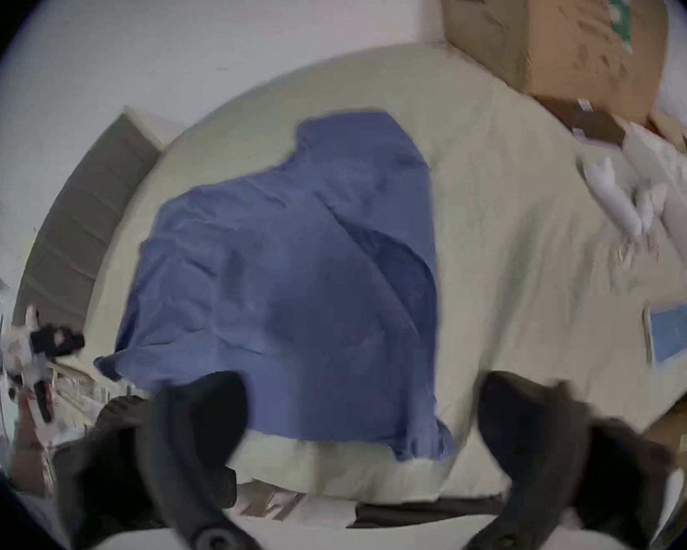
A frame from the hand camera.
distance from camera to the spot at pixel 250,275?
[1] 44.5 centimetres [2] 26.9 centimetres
2
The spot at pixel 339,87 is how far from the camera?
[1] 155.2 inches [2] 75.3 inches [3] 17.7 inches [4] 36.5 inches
3
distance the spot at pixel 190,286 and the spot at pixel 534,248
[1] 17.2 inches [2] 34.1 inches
1
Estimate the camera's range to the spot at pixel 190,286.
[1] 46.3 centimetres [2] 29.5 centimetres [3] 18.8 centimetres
2
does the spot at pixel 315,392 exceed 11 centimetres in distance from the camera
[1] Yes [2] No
1
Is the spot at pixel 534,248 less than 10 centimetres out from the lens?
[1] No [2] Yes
1
